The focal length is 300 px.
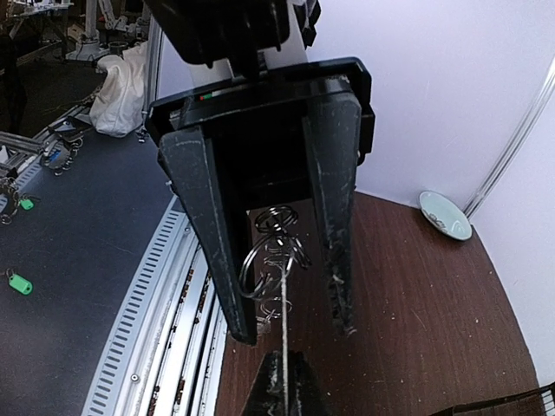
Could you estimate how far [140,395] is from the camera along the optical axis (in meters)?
0.284

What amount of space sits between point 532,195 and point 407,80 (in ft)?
1.534

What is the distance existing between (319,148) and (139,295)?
1.302 ft

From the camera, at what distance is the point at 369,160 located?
30.91 inches

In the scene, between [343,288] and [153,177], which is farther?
[153,177]

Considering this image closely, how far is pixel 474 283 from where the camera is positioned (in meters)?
0.605

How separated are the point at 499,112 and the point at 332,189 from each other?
0.846 metres

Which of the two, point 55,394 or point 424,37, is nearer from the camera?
point 55,394

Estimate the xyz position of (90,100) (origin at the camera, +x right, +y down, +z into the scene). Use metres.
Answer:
(-0.587, -0.321, 0.737)

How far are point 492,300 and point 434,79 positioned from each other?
0.570 meters

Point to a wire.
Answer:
(285, 321)

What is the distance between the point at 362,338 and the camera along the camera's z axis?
436mm

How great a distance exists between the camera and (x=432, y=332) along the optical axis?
0.473 m

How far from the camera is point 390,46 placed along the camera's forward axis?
0.582 metres

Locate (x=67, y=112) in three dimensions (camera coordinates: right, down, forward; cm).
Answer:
(-63.4, -27.6, 68.3)

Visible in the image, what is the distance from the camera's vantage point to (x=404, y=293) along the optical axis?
0.531 m

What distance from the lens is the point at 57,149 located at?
556 mm

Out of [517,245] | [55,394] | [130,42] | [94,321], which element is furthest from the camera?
[130,42]
